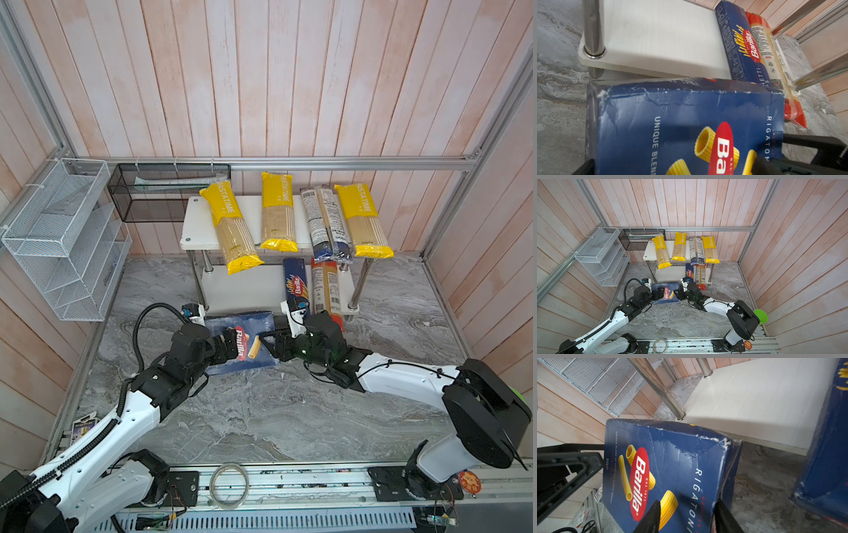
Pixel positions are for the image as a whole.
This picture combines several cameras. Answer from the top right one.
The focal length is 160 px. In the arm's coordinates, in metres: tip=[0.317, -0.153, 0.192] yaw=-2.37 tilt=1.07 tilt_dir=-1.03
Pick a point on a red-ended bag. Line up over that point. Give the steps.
Red-ended bag: at (771, 58)
Going straight down, the gripper lands at: (668, 169)
Offset right in the picture: about 0.276 m
Offset up in the picture: about 0.218 m
Picture right, in the arm's axes = (cos(yaw), sin(yaw)) = (cos(-2.37), sin(-2.37)) = (-0.717, -0.697)
Picture up, in the arm's axes = (-sin(yaw), cos(yaw)) = (0.697, -0.717)
Move = offset right * picture right + offset up * picture up = 0.276 * (-0.717, -0.697) + 0.218 * (0.697, -0.717) = (-0.046, -0.349) m
New position = tip + move = (0.317, -0.153) + (-0.046, -0.349) = (0.271, -0.502) m
Length of the move = sqrt((-0.046)^2 + (-0.349)^2) = 0.352 m
Lined up before moving (within 0.02 m)? 0.352 >= 0.02, so no
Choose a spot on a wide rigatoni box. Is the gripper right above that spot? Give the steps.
Wide rigatoni box: at (674, 114)
Going straight down, the gripper lands at: (668, 169)
Offset right in the picture: about -0.003 m
Offset up in the picture: about 0.029 m
Picture right, in the arm's axes = (cos(yaw), sin(yaw)) = (cos(-2.37), sin(-2.37)) = (-0.717, -0.697)
Picture up, in the arm's axes = (-sin(yaw), cos(yaw)) = (0.697, -0.717)
Move = offset right * picture right + offset up * picture up = -0.003 * (-0.717, -0.697) + 0.029 * (0.697, -0.717) = (0.022, -0.019) m
New position = tip + move = (0.317, -0.153) + (0.022, -0.019) = (0.339, -0.172) m
Length of the move = sqrt(0.022^2 + (-0.019)^2) = 0.029 m
Lined up (within 0.02 m)? 0.029 >= 0.02, so no
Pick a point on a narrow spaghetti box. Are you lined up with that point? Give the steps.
Narrow spaghetti box: at (737, 46)
Going straight down, the gripper lands at: (668, 169)
Offset right in the picture: about 0.173 m
Offset up in the picture: about 0.215 m
Picture right, in the arm's axes = (cos(yaw), sin(yaw)) = (cos(-2.37), sin(-2.37)) = (-0.717, -0.697)
Picture up, in the arm's axes = (-sin(yaw), cos(yaw)) = (0.697, -0.717)
Move = offset right * picture right + offset up * picture up = 0.173 * (-0.717, -0.697) + 0.215 * (0.697, -0.717) = (0.026, -0.275) m
New position = tip + move = (0.317, -0.153) + (0.026, -0.275) = (0.343, -0.428) m
Length of the move = sqrt(0.026^2 + (-0.275)^2) = 0.276 m
Lined up (within 0.02 m)? 0.276 >= 0.02, so no
